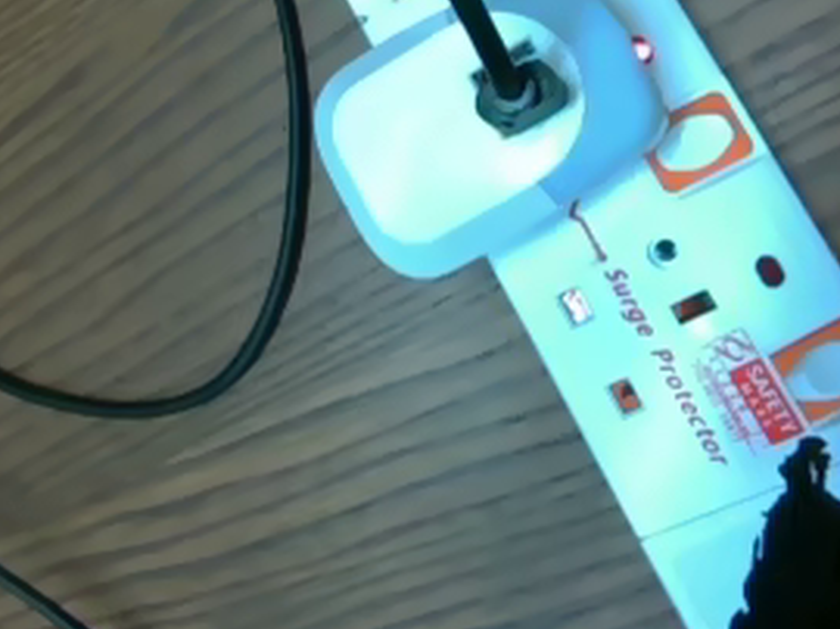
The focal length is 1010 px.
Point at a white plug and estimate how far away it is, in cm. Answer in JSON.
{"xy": [455, 144], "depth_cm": 20.5}
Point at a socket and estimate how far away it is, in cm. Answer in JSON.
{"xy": [679, 353], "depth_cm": 21.9}
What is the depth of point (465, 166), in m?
0.205
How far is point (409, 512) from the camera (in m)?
0.271
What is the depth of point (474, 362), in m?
0.263
